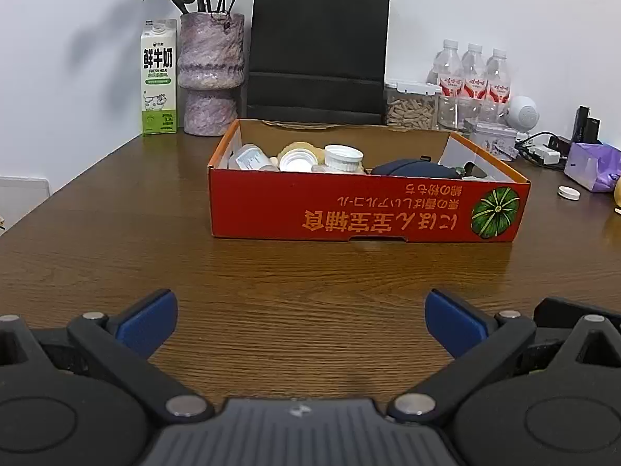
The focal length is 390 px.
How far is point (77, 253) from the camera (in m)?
0.327
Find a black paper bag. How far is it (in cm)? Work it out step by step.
Location: (317, 49)
Edge pixels: (249, 44), (386, 51)
Size in the image = √((386 - 249)² + (51 - 44)²) = 137 px
Real size ≈ 25.4 cm
Distance from the camera = focal length × real size / size in the image = 390 × 25.4 / 137 = 72.3 cm
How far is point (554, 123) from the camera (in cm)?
83.3
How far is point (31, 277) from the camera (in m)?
0.282
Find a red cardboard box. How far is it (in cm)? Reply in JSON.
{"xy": [368, 212], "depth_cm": 36.6}
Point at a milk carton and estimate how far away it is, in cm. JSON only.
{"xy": [158, 78], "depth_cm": 72.0}
